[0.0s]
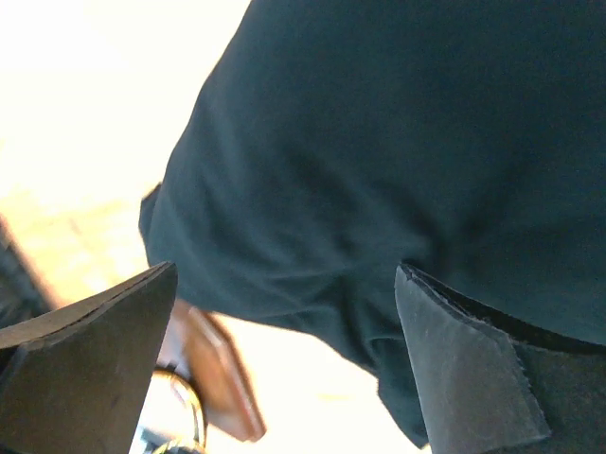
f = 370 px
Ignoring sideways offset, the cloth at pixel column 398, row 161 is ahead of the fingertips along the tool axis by 1 centimeter.
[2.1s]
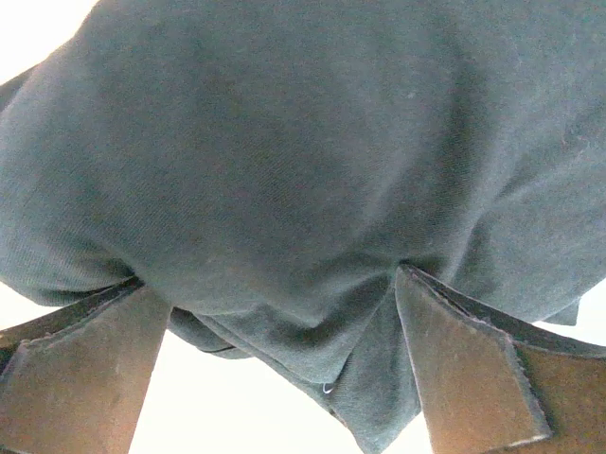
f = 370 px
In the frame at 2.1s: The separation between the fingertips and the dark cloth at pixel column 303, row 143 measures 6 centimeters.
